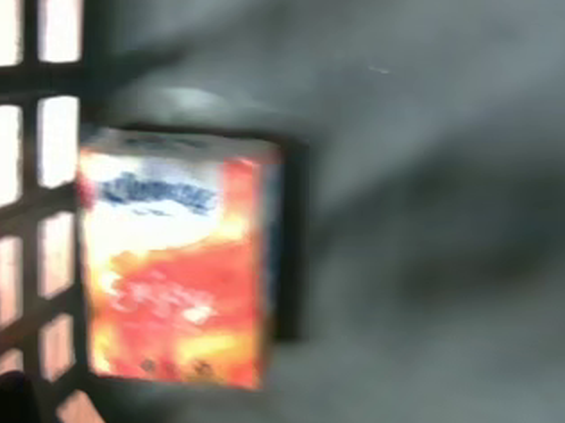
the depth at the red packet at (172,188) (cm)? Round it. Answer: 16 cm, roughly.
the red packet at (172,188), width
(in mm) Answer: My estimate is 50 mm.
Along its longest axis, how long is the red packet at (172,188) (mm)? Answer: Estimated 74 mm.
